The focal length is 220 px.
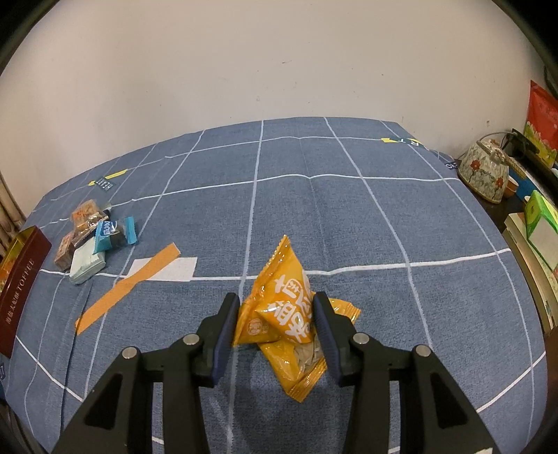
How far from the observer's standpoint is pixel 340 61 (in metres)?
0.291

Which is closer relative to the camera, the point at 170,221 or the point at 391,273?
the point at 391,273

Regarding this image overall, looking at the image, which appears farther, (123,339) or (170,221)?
(170,221)

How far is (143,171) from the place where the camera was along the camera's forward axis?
31.5cm

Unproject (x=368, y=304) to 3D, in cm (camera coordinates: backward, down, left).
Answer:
(-12.7, 4.1, -6.1)

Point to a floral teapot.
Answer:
[485, 171]

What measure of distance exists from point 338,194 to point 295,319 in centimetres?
14.5

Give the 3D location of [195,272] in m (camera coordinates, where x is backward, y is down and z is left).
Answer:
(-0.159, 0.024, 0.062)

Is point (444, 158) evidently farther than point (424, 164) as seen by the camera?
Yes

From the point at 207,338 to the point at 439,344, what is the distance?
0.457 ft

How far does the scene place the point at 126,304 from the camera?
14.2 cm

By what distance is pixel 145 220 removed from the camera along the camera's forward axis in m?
0.215

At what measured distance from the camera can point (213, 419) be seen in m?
0.086

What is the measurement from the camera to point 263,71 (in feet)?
1.035

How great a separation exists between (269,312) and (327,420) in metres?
0.071

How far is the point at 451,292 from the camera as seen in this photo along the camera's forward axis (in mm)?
119

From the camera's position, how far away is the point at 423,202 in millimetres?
188

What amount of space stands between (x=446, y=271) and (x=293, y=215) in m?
0.144

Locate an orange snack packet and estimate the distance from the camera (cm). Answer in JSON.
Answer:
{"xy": [279, 307], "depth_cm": 10.1}
